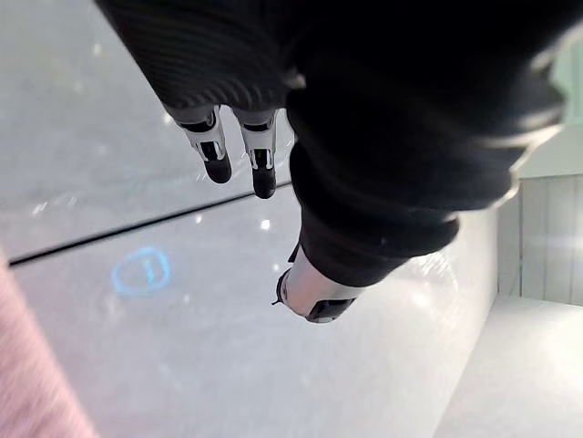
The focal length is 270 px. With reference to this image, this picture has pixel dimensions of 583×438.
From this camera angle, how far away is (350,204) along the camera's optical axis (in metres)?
0.062

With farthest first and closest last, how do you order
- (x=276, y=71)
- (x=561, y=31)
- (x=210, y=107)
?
(x=210, y=107) → (x=276, y=71) → (x=561, y=31)

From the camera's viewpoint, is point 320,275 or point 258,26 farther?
point 320,275

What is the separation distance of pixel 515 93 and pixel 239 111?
0.084 meters

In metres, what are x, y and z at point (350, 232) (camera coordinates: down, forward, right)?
(0.001, 0.065, 0.012)

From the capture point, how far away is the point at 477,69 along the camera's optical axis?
0.042m

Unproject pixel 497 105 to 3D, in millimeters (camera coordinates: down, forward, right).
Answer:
(-20, 44, 32)

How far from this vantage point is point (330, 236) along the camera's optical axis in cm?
6.9

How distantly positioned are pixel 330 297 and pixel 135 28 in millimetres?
84

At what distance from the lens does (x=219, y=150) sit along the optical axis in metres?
0.152

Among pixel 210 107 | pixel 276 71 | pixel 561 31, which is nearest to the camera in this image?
pixel 561 31

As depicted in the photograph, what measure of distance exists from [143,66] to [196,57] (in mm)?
17

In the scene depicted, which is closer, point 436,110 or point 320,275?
point 436,110

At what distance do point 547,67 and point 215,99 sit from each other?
0.076 meters

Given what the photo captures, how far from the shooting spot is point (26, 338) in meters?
0.149

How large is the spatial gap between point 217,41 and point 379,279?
7.3cm

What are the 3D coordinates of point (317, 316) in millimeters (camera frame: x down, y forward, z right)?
(35, 113, 8)

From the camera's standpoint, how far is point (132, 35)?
0.205 ft

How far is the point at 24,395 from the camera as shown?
14.6cm

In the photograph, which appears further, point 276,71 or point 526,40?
point 276,71

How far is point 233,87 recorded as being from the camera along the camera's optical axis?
0.076m

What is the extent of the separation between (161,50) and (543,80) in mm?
78

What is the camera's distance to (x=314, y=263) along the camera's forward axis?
82 millimetres
